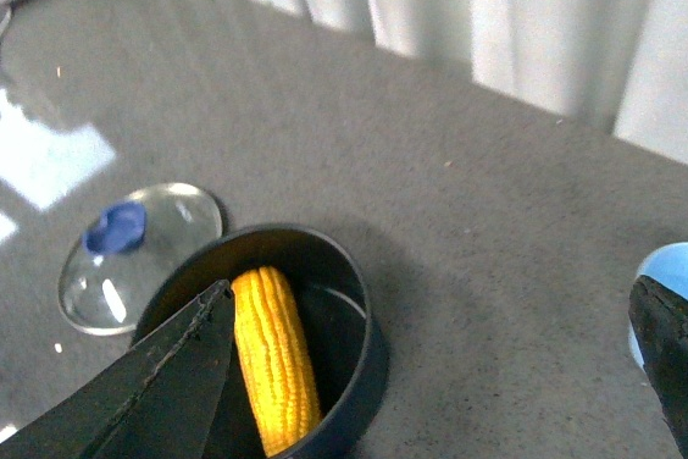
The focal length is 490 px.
Measured from the fingertips, the corn seen at (275, 360) is 0.273 m away.
